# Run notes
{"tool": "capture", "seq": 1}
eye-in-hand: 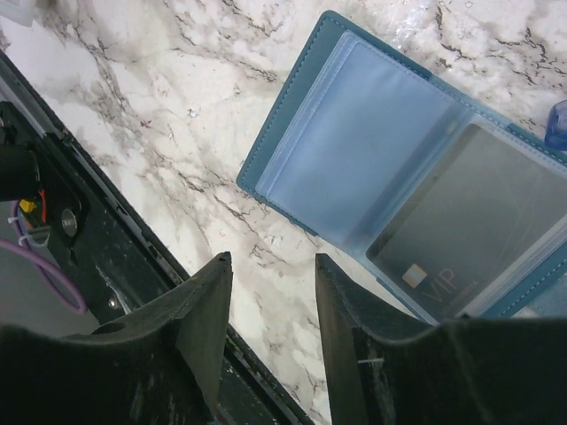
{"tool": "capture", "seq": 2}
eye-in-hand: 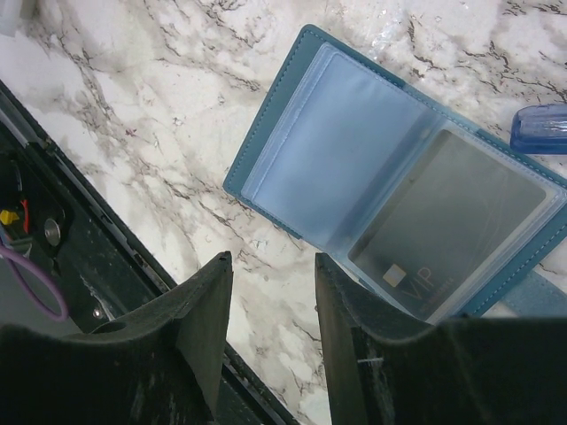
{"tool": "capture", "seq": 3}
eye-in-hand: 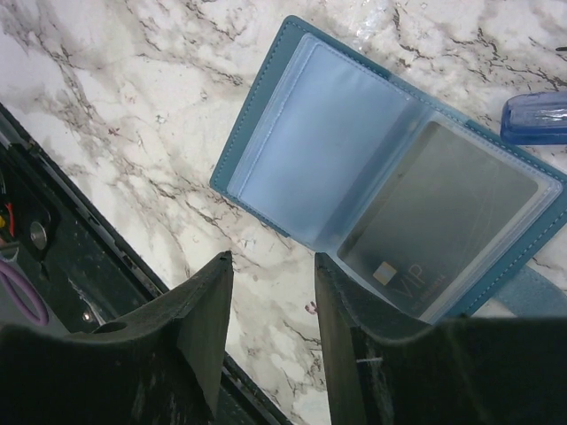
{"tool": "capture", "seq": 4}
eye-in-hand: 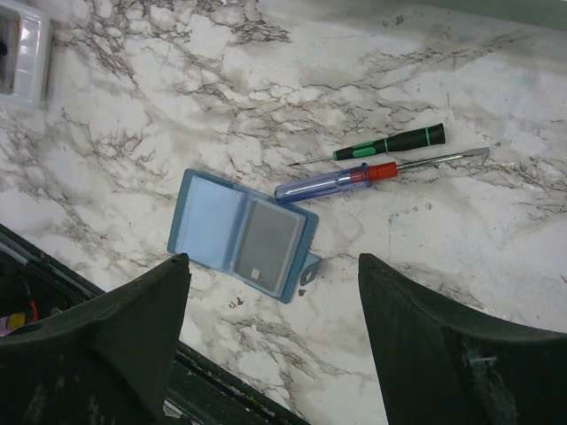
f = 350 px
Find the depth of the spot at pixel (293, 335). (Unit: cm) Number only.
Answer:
38.1
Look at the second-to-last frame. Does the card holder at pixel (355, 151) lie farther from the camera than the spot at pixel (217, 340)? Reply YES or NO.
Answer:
YES
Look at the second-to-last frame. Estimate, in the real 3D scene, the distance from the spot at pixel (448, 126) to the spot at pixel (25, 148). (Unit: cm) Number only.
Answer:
40.4
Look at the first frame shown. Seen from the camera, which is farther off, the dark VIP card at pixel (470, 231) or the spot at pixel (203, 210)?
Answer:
spot at pixel (203, 210)
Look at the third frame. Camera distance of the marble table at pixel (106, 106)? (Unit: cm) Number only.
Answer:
28.5
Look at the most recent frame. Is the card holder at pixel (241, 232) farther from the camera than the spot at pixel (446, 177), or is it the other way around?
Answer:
card holder at pixel (241, 232)
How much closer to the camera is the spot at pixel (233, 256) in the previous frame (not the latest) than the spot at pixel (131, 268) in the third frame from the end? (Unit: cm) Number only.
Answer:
8.0
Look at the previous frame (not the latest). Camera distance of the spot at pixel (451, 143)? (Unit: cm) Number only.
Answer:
15.6
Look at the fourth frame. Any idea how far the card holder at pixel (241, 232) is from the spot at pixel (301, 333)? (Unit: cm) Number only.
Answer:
12.8
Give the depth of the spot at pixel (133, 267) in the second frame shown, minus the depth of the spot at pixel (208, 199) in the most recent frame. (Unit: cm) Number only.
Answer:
-5.3
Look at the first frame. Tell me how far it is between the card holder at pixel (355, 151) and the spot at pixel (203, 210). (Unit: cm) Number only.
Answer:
14.0
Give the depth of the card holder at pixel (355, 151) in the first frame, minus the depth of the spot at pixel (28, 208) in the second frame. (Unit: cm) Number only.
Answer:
-20.9
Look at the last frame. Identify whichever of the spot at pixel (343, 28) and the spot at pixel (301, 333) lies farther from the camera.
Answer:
spot at pixel (301, 333)
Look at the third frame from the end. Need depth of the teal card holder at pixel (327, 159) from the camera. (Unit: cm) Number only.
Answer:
18.7
